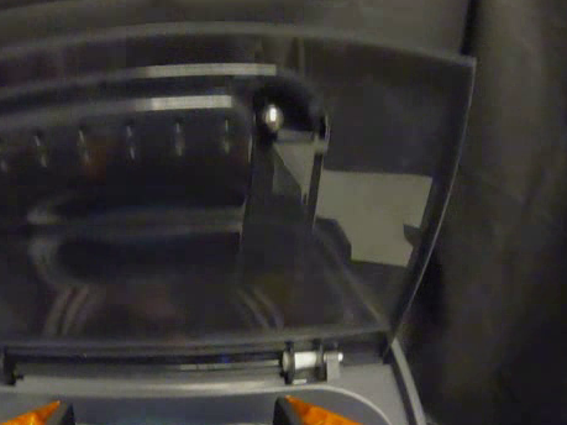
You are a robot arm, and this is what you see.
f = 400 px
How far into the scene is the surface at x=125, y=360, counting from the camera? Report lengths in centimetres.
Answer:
21.8
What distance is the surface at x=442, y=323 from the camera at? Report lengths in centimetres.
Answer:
82.5
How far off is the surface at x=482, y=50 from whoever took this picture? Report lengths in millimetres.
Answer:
657
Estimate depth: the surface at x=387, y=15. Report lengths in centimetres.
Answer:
62.5
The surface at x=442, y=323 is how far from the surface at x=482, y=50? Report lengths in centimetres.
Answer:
64.7
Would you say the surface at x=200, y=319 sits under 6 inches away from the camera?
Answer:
nope
